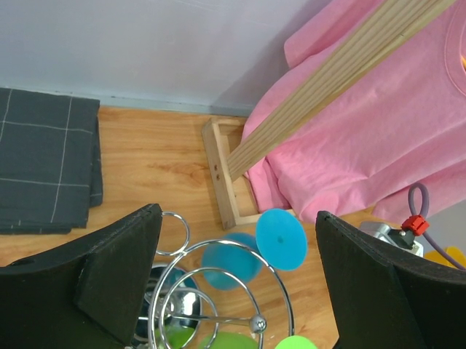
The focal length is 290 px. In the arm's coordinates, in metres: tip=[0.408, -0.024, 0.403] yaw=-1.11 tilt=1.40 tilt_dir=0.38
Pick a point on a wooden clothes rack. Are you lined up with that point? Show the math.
Wooden clothes rack: pixel (397, 19)
Spot straight below the gripper: (166, 264)
Gap right in the picture ≈ 0.153 m
Gap up in the picture ≈ 0.223 m
Picture right, in the arm's axes = (cos(yaw), sin(yaw)) = (cos(-1.11), sin(-1.11)) = (0.445, -0.896)
Picture up, in the arm's axes = (-sin(yaw), cos(yaw)) = (0.896, 0.445)
Move = gap right · picture right + gap up · picture up = 0.153 · (0.445, -0.896) + 0.223 · (0.896, 0.445) = (0.268, -0.038) m
New position = tip + move = (0.408, -0.024) + (0.268, -0.038) = (0.676, -0.062) m
Length of the move = √(0.268² + (-0.038)²) = 0.271 m
Lined up (within 0.02 m)? 0.271 ≥ 0.02, so no
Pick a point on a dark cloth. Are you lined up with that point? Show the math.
Dark cloth: pixel (51, 170)
Spot straight below the gripper: (166, 264)
Gap right in the picture ≈ -0.160 m
Gap up in the picture ≈ 0.163 m
Picture right, in the arm's axes = (cos(yaw), sin(yaw)) = (cos(-1.11), sin(-1.11)) = (0.445, -0.896)
Picture up, in the arm's axes = (-sin(yaw), cos(yaw)) = (0.896, 0.445)
Move = gap right · picture right + gap up · picture up = -0.160 · (0.445, -0.896) + 0.163 · (0.896, 0.445) = (0.075, 0.216) m
New position = tip + move = (0.408, -0.024) + (0.075, 0.216) = (0.483, 0.192) m
Length of the move = √(0.075² + 0.216²) = 0.229 m
Lined up (within 0.02 m)? 0.229 ≥ 0.02, so no
